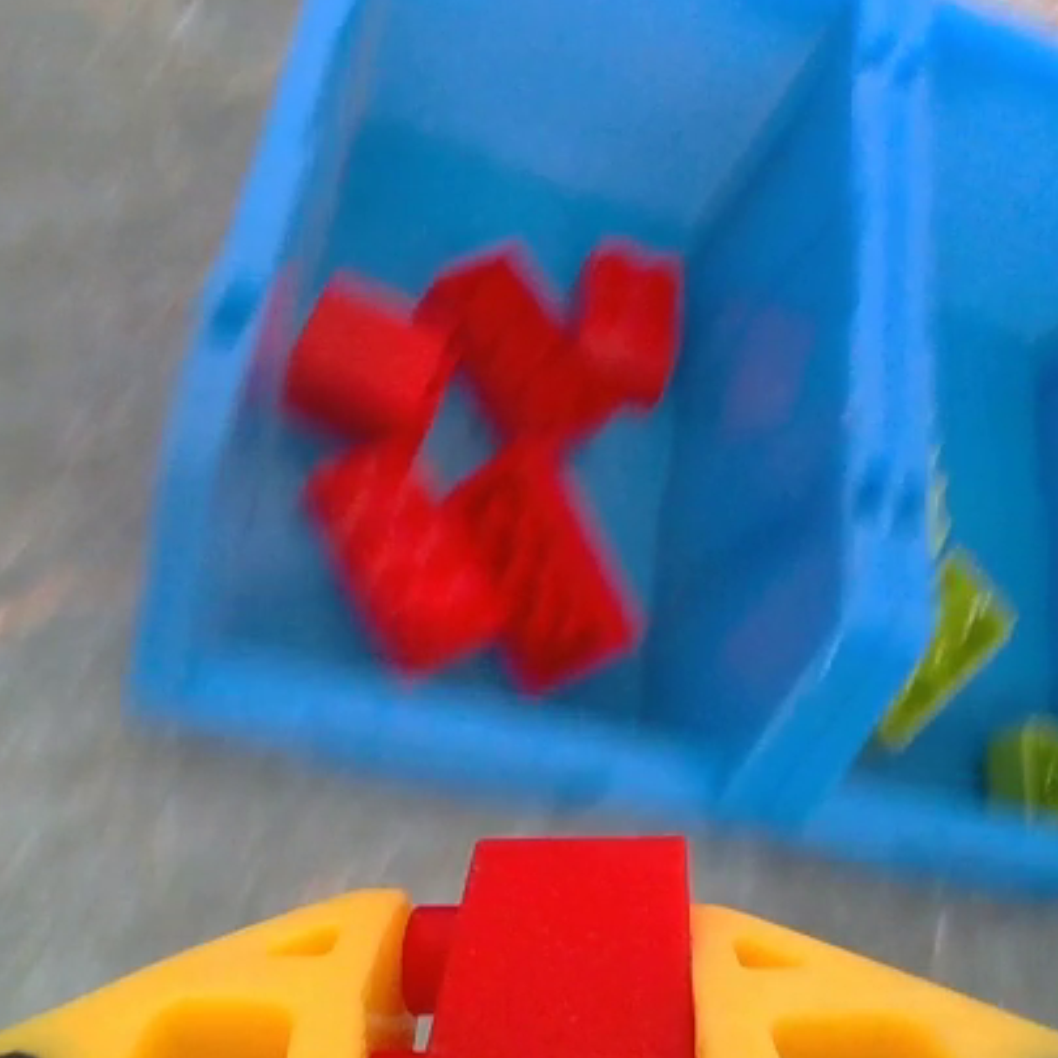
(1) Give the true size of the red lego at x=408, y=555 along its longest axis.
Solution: 6.6 cm
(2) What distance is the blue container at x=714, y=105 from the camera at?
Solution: 32.6 cm
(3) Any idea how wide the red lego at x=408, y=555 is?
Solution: 3.7 cm
